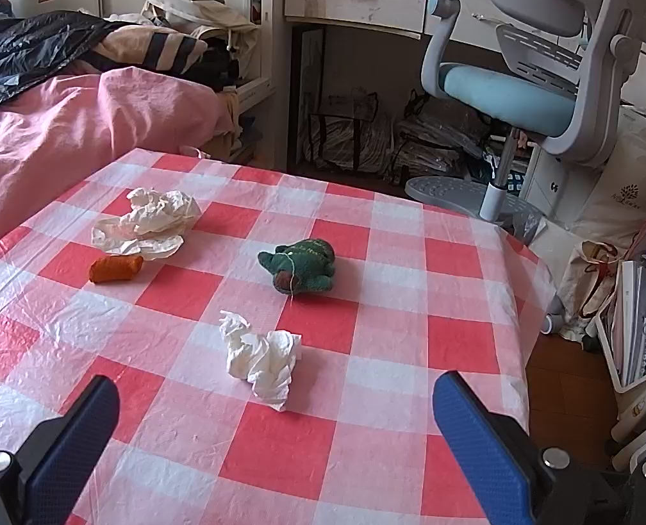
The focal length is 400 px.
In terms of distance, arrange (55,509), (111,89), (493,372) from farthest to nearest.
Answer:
1. (111,89)
2. (493,372)
3. (55,509)

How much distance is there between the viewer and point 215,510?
0.172m

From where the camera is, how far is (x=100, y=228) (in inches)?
12.82

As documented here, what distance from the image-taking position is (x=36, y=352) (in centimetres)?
22.7

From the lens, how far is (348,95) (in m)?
1.556

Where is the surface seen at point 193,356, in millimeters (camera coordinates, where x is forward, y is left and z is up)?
(254, 87, -65)

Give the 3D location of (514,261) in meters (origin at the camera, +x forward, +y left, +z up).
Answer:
(0.409, -0.217, 0.002)

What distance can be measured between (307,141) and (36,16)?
1.048m

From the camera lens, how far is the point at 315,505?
18.2 cm

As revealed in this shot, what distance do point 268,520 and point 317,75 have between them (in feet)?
5.234

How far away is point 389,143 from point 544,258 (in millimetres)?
747

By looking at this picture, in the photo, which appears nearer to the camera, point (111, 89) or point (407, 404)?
point (407, 404)

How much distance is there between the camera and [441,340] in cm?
28.9

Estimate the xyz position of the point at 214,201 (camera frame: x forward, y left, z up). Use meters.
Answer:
(0.413, 0.117, 0.066)

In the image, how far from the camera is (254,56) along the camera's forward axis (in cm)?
101.3

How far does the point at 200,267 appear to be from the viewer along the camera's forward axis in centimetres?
32.8

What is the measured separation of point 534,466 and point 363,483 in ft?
0.501

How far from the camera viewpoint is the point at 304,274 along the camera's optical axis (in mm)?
301

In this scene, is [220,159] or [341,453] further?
[220,159]

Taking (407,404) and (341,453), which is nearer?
(341,453)

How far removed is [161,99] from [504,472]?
69.3cm

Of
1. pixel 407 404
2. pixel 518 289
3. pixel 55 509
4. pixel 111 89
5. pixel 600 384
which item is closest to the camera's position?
pixel 55 509

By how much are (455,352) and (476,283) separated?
0.298 ft
